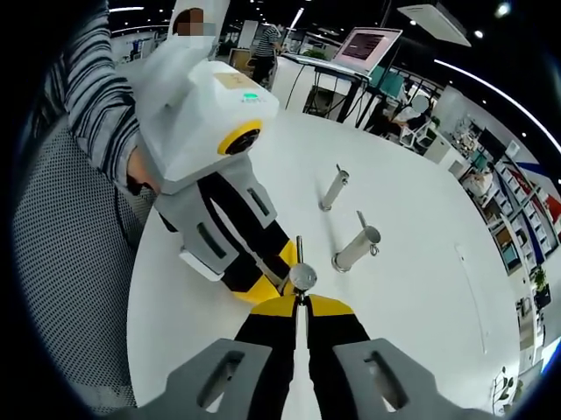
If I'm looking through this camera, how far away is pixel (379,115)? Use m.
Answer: 1.890 m
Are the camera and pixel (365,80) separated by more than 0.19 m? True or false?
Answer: True
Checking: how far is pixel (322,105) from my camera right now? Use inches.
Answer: 83.9 in
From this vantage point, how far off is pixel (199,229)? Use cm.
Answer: 10.4 cm
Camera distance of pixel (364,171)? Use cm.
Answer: 35.8 cm
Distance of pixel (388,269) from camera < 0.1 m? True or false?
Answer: False
